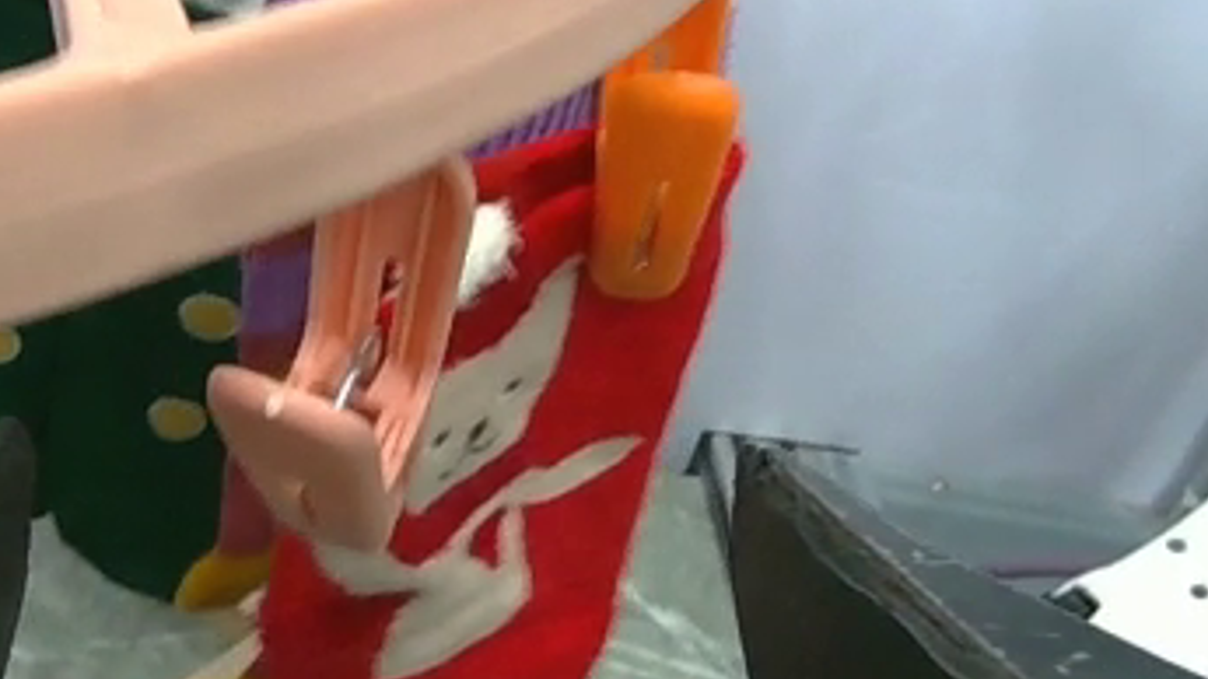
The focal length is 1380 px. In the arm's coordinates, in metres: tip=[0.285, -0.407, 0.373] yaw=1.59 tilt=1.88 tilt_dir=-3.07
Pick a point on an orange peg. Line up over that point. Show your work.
Orange peg: pixel (667, 141)
Where the gripper would land: (378, 469)
Gap right in the image ≈ 0.033 m
Gap up in the image ≈ 0.051 m
Image right, in the arm's axes = (cos(yaw), sin(yaw)) = (cos(1.59), sin(1.59)) = (-0.019, 1.000)
Image up, in the arm's axes = (-sin(yaw), cos(yaw)) = (-1.000, -0.019)
Move = gap right × image right + gap up × image up = 0.033 × (-0.019, 1.000) + 0.051 × (-1.000, -0.019) = (-0.052, 0.032) m
Goal = tip + move = (0.285, -0.407) + (-0.052, 0.032) = (0.233, -0.375) m
Length of the move = √((-0.052)² + 0.032²) = 0.061 m
Already lined up (within 0.02 m)? 0.061 ≥ 0.02, so no
